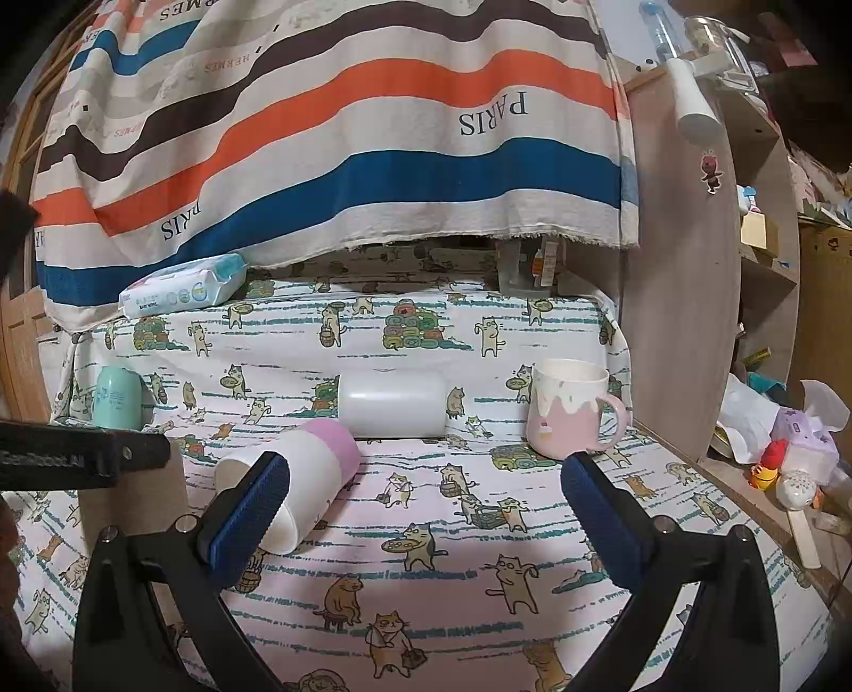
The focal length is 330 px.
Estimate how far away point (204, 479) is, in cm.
25.8
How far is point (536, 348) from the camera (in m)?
0.43
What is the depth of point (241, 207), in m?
0.39
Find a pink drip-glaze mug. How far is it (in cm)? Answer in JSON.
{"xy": [569, 390], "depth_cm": 29.0}
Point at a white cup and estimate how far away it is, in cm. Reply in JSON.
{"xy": [392, 402], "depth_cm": 33.2}
